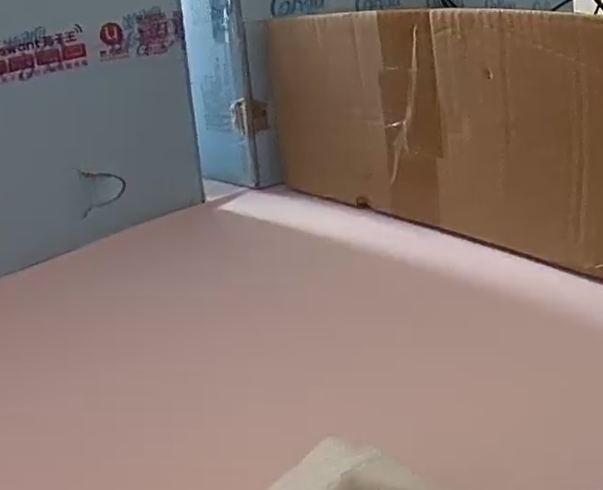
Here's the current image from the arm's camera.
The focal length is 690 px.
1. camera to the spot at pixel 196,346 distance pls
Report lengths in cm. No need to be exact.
Roughly 31 centimeters.
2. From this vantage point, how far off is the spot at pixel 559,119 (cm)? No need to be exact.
Roughly 34 centimeters.
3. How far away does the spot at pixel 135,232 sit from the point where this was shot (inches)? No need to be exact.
Roughly 19 inches.
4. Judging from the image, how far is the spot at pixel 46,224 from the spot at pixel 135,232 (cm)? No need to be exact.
Roughly 6 centimeters.
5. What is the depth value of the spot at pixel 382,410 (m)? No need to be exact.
Roughly 0.24 meters.
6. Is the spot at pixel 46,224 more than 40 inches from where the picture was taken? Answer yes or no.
No.
